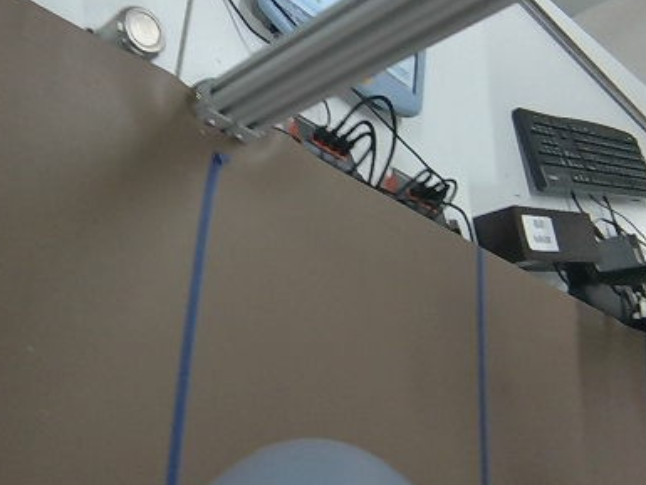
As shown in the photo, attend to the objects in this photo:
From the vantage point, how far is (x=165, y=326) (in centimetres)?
62.6

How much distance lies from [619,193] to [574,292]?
37.4 centimetres

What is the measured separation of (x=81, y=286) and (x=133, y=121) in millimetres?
153

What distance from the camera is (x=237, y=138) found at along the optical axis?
2.341ft

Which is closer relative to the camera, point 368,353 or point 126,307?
point 126,307

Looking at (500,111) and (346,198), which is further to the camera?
(500,111)

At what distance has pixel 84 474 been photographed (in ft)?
1.81

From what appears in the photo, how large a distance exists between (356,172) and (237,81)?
1.129ft

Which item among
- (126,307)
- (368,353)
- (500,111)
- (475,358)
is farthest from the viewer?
(500,111)

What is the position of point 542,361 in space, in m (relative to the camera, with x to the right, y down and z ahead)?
(0.271, 0.147, 1.012)

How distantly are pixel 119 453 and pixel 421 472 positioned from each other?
345 millimetres

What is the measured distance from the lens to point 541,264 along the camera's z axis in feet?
3.81

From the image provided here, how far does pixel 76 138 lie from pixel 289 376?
28.2 centimetres

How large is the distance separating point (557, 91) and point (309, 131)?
29.28 inches

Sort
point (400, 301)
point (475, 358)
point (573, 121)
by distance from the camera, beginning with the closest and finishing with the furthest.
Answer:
point (400, 301) < point (475, 358) < point (573, 121)

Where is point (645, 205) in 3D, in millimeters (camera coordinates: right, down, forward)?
(637, -76, 1614)

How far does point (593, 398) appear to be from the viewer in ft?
3.53

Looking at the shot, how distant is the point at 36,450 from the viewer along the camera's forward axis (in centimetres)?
52.9

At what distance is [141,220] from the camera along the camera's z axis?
0.63 metres

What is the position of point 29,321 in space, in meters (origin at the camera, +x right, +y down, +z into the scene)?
(-0.209, 0.057, 0.545)

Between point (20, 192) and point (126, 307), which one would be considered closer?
point (20, 192)

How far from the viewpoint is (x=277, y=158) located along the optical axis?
760mm

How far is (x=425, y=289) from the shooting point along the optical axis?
0.88 m
